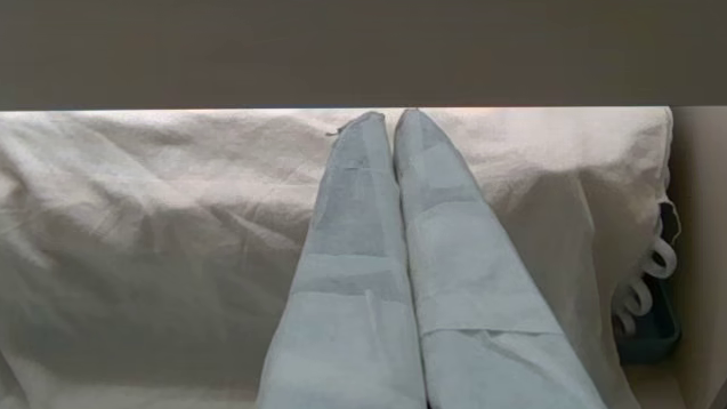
How far away from the viewer does the spot at (154, 89) sit? [cm] Format: JSON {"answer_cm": 43.2}
Tell me the distance from the viewpoint to the spot at (29, 319). [cm] Format: JSON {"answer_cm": 72.9}
How much farther off is the spot at (588, 246) than the spot at (106, 69)? [cm] Format: JSON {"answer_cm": 24.7}
How far apart, point to point, are the spot at (49, 161) and the spot at (588, 246)? [cm] Format: JSON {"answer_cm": 50.9}
Let me know the depth of the spot at (82, 227). [cm] Format: JSON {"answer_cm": 69.9}
What is the direct line distance between the spot at (49, 141) and the spot at (29, 319)? [cm] Format: JSON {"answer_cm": 17.9}
Need depth of the spot at (49, 161) from the camera. [cm] Format: JSON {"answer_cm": 70.6}
